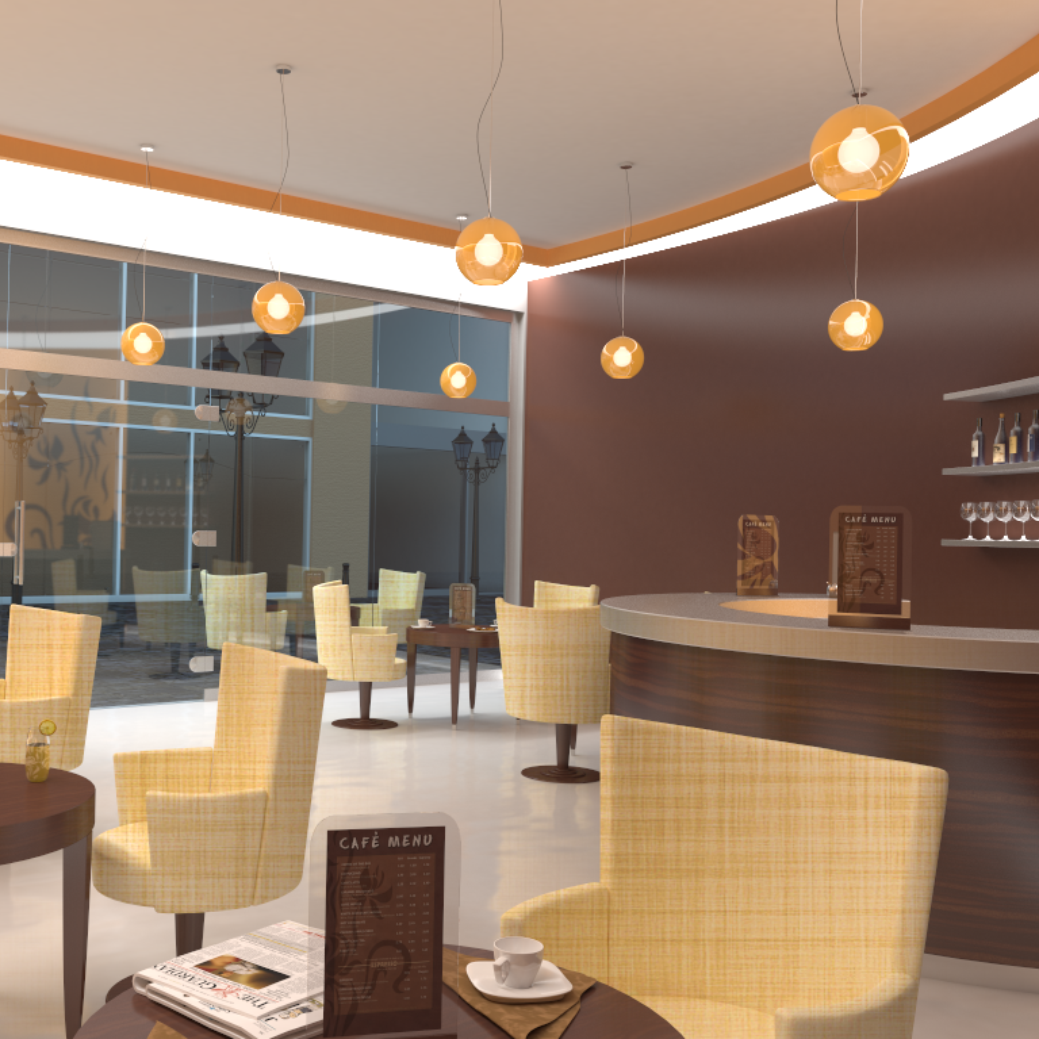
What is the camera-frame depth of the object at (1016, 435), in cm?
670.8
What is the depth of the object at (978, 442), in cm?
703.0
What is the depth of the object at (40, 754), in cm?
334.3
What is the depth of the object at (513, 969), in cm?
187.8
